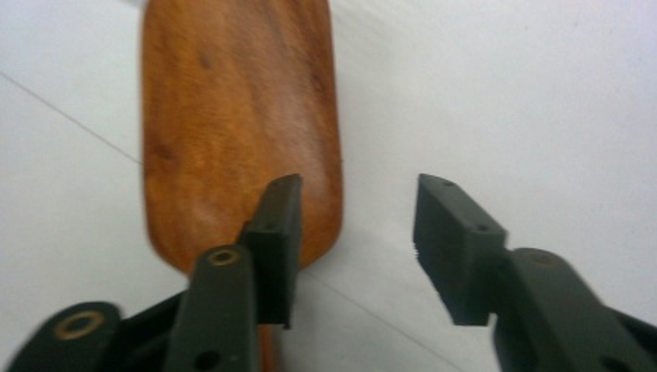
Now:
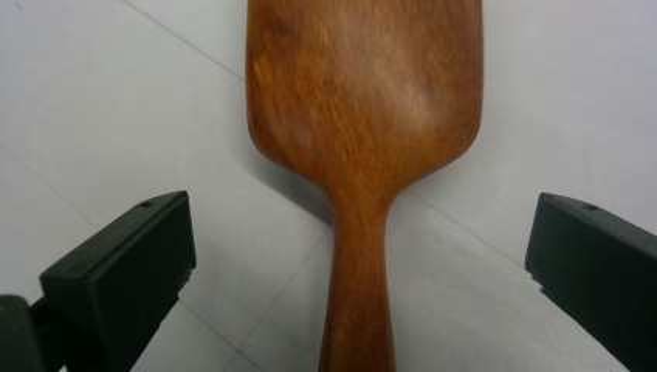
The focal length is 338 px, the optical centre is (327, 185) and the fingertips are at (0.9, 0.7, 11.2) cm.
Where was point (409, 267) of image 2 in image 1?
[305, 342]
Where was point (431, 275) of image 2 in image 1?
[325, 348]
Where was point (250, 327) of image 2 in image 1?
out of view
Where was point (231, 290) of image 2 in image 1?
out of view
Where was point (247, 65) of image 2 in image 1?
[142, 181]
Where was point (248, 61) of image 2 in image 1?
[143, 179]
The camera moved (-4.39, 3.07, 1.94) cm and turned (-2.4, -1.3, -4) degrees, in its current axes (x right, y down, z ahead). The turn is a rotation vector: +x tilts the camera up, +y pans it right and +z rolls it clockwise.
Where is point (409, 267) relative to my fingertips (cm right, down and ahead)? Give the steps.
In image 1: (305, 342)
Lens distortion: small
Without the rotation = (305, 342) rotated by (2.4, 1.3, 4) degrees = (303, 323)
Parallax in x = 303 − 409 = -106 px
Pixels from centre = 303 − 327 = -24 px
Depth = (focal length × move right − pixels from centre × move ahead) / parallax = (338 × (-4.39) − (-24) × 1.94) / (-106) = (-1483.82 − (-46.56)) / (-106) = -1437.26 / (-106) = 13.6 cm
Right of the camera = (x − centre x) × depth / focal length = (409 − 327) × 13.6 / 338 = 3.3 cm
Down from the camera = (y − centre y) × depth / focal length = (267 − 185) × 13.6 / 338 = 3.3 cm
Offset = (right, down, depth) − fingertips = (3.3, 3.3, 13.6) − (0.9, 0.7, 11.2) = (2.4, 2.6, 2.4) cm
Would closing now pinch that exact spot? no
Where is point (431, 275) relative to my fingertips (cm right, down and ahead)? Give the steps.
In image 1: (325, 348)
Lens distortion: small
Without the rotation = (325, 348) rotated by (2.4, 1.3, 4) degrees = (322, 331)
Parallax in x = 322 − 431 = -109 px
Pixels from centre = 322 − 327 = -5 px
Depth = (focal length × move right − pixels from centre × move ahead) / parallax = (338 × (-4.39) − (-5) × 1.94) / (-109) = (-1483.82 − (-9.7)) / (-109) = -1474.12 / (-109) = 13.5 cm
Right of the camera = (x − centre x) × depth / focal length = (431 − 327) × 13.5 / 338 = 4.2 cm
Down from the camera = (y − centre y) × depth / focal length = (275 − 185) × 13.5 / 338 = 3.6 cm
Offset = (right, down, depth) − fingertips = (4.2, 3.6, 13.5) − (0.9, 0.7, 11.2) = (3.3, 2.9, 2.3) cm
Would closing now pinch that exact spot? no
